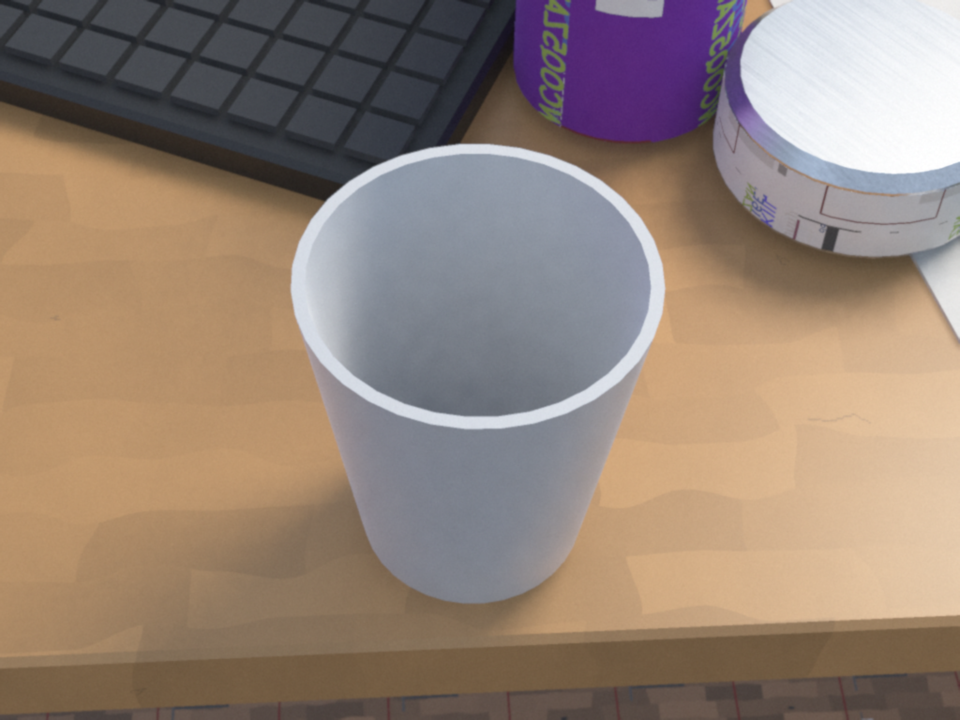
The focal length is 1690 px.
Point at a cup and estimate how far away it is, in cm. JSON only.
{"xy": [475, 334], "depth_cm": 43.0}
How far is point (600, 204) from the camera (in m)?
0.39
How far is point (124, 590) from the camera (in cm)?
42.3
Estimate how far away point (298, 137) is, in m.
0.50
